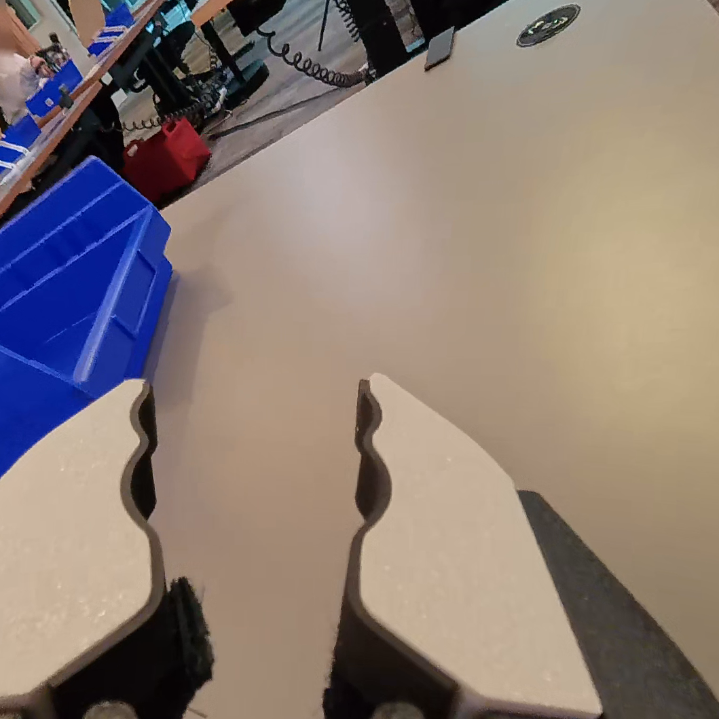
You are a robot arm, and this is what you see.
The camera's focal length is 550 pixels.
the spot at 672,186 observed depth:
25cm
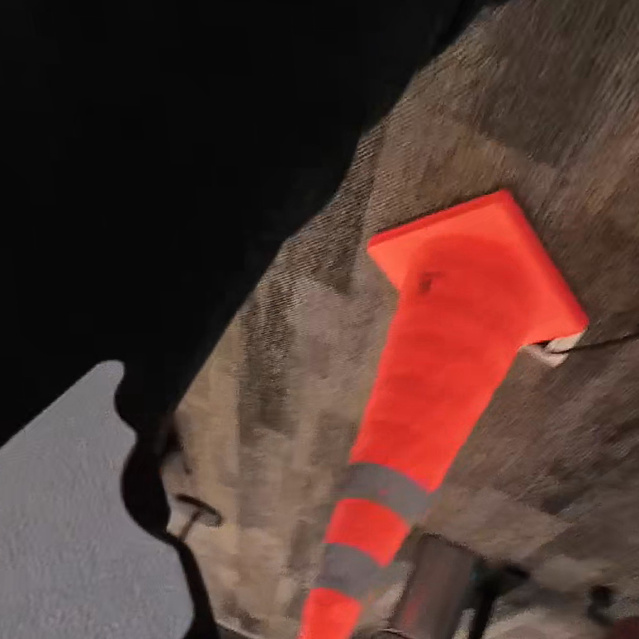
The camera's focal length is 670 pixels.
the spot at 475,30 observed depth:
84cm
